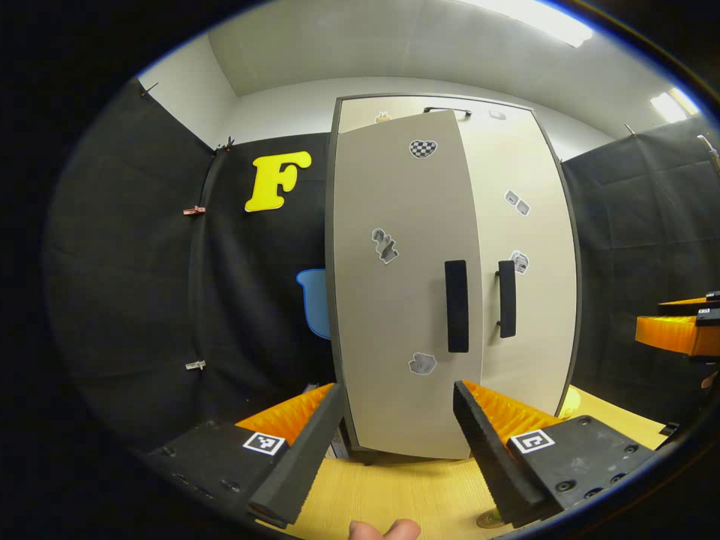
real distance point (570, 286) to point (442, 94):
62.1 centimetres.
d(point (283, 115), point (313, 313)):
124.0 centimetres.
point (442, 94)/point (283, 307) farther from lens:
Point (283, 307).
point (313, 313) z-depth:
98.3 centimetres.
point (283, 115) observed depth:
106.0 centimetres.
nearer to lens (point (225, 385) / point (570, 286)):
Point (570, 286).
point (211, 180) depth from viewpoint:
95.6 centimetres.
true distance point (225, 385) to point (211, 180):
110.2 centimetres.
